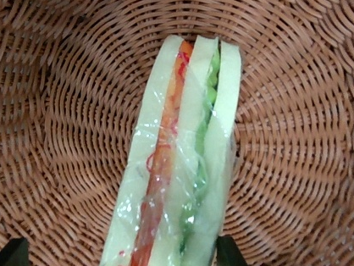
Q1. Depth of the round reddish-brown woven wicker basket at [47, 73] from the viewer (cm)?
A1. 23.5 cm.

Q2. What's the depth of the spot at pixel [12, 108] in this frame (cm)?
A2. 22.9 cm.

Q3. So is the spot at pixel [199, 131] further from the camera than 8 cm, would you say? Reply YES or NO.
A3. YES.

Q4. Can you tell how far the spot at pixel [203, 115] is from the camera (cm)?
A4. 17.1 cm.

